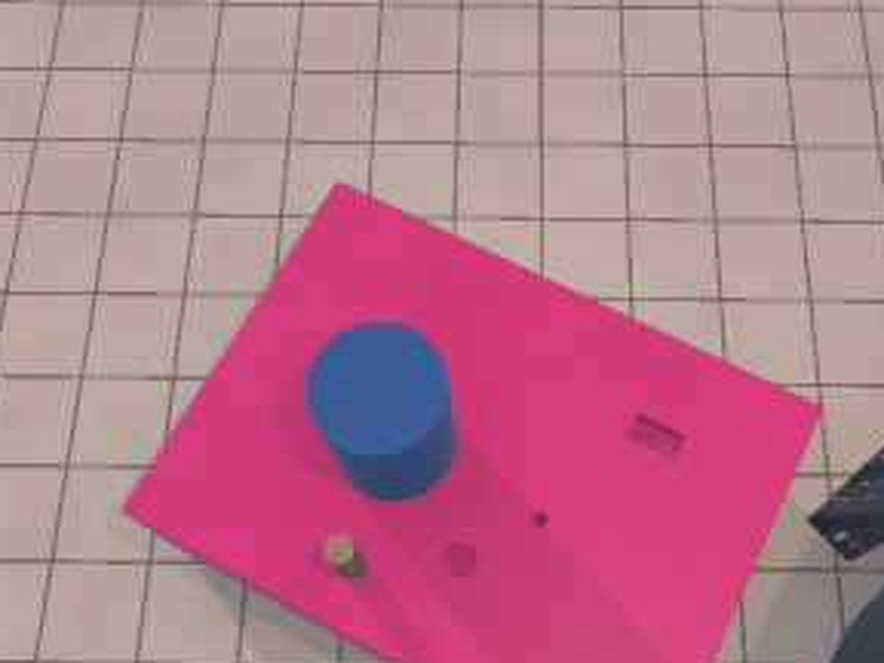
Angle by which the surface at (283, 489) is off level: 0°
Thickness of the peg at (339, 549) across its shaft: 0.8 centimeters
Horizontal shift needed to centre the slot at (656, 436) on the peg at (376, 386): 8.0 centimeters
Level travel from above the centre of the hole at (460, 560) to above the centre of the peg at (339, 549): 3.2 centimeters
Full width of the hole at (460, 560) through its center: 1.0 centimeters
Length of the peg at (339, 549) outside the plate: 2.7 centimeters
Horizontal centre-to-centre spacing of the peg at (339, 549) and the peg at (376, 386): 4.0 centimeters
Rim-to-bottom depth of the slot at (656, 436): 0.5 centimeters
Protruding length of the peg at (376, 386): 5.0 centimeters
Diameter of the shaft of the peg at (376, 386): 3.7 centimeters
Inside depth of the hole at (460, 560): 0.4 centimeters
